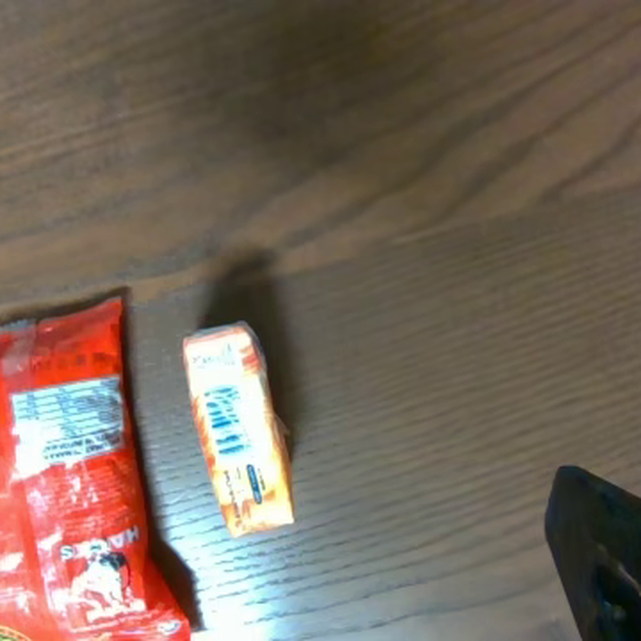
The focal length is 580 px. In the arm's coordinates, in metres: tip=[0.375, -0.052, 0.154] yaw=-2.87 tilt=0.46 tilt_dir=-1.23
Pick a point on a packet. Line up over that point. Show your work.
Packet: pixel (234, 415)
Going straight down, the gripper lands at: (254, 425)
Offset right in the picture ≈ -0.007 m
Offset up in the picture ≈ 0.004 m
Picture right, in the arm's axes = (cos(yaw), sin(yaw)) = (cos(-2.87), sin(-2.87)) = (-0.963, -0.268)
Picture up, in the arm's axes = (-sin(yaw), cos(yaw)) = (0.268, -0.963)
Move = offset right × picture right + offset up × picture up = -0.007 × (-0.963, -0.268) + 0.004 × (0.268, -0.963) = (0.008, -0.002) m
Target = tip + move = (0.375, -0.052) + (0.008, -0.002) = (0.383, -0.054) m
Distance to move = √(0.008² + (-0.002)²) = 0.008 m
Lined up before the move (within 0.02 m)? 0.008 < 0.02, so yes
